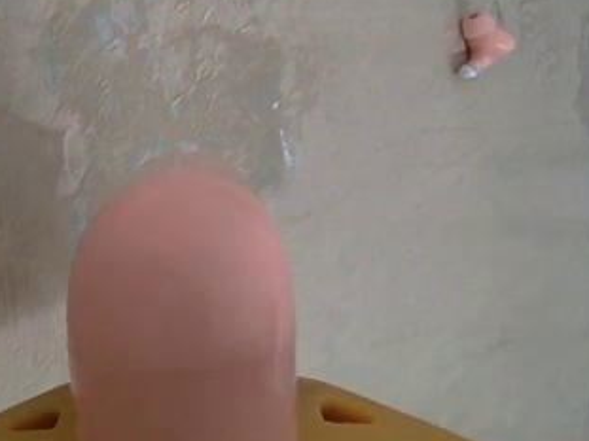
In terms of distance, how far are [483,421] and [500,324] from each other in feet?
0.13

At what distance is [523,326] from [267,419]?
303 mm

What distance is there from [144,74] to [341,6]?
8.7 cm

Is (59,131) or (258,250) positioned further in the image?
(59,131)

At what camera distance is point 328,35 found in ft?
0.68

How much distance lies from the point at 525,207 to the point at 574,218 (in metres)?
0.09

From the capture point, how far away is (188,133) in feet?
0.51

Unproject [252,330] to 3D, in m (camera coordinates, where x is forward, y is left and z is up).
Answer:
(0.064, 0.004, -0.009)

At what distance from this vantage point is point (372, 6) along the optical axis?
22.8cm

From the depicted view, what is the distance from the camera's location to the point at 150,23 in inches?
5.71

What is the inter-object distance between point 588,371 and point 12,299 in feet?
1.29

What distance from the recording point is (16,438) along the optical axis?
2.88 inches

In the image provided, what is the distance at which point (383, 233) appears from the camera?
0.23 metres

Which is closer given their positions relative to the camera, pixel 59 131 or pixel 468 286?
pixel 59 131

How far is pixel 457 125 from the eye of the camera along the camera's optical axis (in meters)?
0.29

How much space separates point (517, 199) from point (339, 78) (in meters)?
0.16

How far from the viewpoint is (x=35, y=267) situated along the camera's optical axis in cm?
12.2

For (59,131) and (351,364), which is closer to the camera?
(59,131)

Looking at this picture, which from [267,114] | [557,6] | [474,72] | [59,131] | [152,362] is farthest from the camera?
[557,6]

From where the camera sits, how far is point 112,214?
0.214ft

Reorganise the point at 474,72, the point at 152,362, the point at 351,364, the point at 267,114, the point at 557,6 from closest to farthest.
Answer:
1. the point at 152,362
2. the point at 267,114
3. the point at 351,364
4. the point at 474,72
5. the point at 557,6

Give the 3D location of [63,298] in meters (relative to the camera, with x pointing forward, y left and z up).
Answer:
(0.127, 0.041, -0.014)

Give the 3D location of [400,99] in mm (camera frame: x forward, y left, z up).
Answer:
(244, -34, 40)
